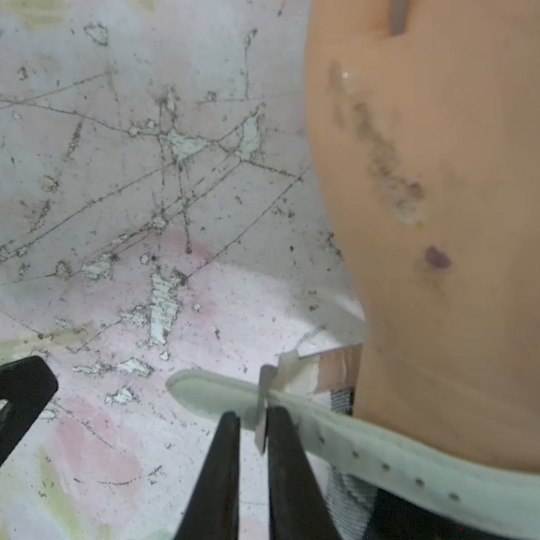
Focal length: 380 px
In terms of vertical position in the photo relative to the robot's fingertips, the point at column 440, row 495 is further down.
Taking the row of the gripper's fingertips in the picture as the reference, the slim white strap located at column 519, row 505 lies below it.
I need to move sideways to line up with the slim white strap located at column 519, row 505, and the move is 0.054 m right.
